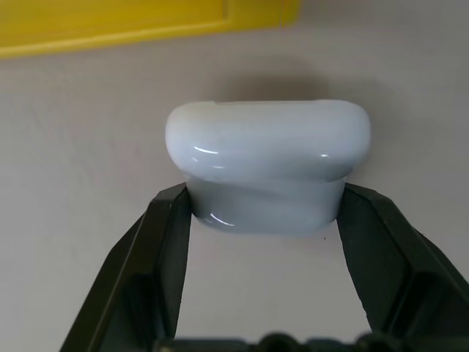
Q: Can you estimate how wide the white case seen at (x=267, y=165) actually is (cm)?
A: 4.7
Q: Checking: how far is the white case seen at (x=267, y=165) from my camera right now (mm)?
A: 77
